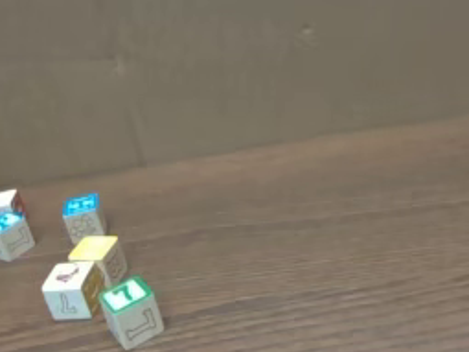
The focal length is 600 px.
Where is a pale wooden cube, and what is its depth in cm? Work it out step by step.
Location: (74, 282)
Edge pixels: (72, 262), (72, 319)
Span in the image = 319 − 262 = 57 px
Actual span ≈ 4.0 cm
Distance from the camera = focal length × actual span ÷ span in the image = 600 × 4.0 ÷ 57 = 42.1 cm
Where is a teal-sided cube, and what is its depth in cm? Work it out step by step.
Location: (127, 301)
Edge pixels: (118, 285), (145, 339)
Span in the image = √((145 − 118)² + (339 − 285)²) = 60 px
Actual span ≈ 4.0 cm
Distance from the camera = focal length × actual span ÷ span in the image = 600 × 4.0 ÷ 60 = 40.0 cm
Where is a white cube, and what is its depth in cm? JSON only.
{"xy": [4, 231], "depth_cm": 51.7}
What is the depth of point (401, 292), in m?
0.386
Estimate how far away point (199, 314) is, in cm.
40.6
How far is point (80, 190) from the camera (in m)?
0.635
